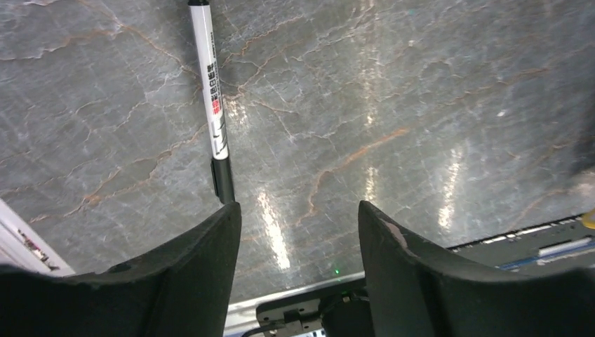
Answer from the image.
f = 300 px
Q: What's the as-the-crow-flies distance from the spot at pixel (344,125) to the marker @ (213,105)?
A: 9.2 centimeters
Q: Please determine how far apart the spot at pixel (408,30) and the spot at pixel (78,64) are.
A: 19.3 centimeters
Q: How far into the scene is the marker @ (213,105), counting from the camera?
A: 18.2 centimeters
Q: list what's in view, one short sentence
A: A marker, two dark gripper fingers, a veined grey surface, some black equipment at the bottom and partial objects at the side edges.
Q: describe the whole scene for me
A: A white and black marker lies on a grey marble-patterned surface with orange and white veins, seen past two dark gripper fingers at the bottom of the frame. Some black equipment with small lights sits along the bottom edge, and other partly cut-off items show at the left and right edges. Bright light reflections streak across the surface.
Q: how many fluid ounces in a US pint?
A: 16 US fluid ounces
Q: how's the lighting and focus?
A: Decent light with glare streaks; gripper fingers blurry
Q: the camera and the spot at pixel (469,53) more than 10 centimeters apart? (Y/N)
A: Y
